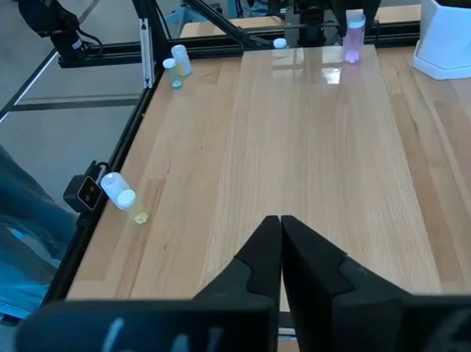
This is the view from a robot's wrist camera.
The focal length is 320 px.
If a pointer landed on the pink bottle at pixel (355, 37) when it was meant for the small pale bottle at pixel (129, 203), which direction would correct it, right or left? -> left
Consider two statements: the pink bottle at pixel (355, 37) is to the right of the small pale bottle at pixel (129, 203), and the pink bottle at pixel (355, 37) is to the left of the small pale bottle at pixel (129, 203). Which statement fails, the second claim or the first claim? -> the second claim
Suppose a haze effect is added that grows stronger toward the top of the picture; which of the pink bottle at pixel (355, 37) or the small pale bottle at pixel (129, 203) looks hazier? -> the pink bottle
After mirroring the image top-to-bottom, which would appear higher, the pink bottle at pixel (355, 37) or the small pale bottle at pixel (129, 203)? -> the small pale bottle
